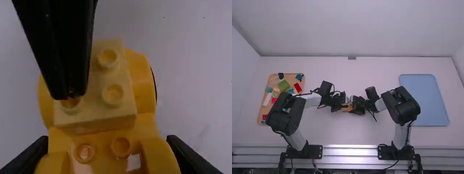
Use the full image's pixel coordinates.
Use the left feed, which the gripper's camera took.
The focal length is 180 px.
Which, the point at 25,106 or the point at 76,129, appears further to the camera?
the point at 25,106

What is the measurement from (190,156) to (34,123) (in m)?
0.086

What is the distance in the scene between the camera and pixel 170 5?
156mm

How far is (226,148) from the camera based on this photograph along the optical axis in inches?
4.01

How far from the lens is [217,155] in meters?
0.100

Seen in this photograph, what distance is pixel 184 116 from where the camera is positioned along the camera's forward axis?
4.35 inches

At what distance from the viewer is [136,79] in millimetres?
83

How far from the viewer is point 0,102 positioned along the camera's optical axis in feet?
0.380

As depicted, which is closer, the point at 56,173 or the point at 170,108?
the point at 56,173

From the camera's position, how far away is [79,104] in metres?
0.070

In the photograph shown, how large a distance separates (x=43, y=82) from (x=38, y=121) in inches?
1.45

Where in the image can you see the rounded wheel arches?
(161, 161)

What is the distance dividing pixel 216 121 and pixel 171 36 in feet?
0.224

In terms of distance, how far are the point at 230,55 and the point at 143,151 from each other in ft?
0.336

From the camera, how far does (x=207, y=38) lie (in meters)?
0.139

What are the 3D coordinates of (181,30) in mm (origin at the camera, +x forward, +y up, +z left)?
(143, 44, -51)

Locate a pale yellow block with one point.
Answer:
(101, 82)

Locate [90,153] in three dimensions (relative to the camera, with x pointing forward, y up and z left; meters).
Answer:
(0.075, -0.027, 0.010)
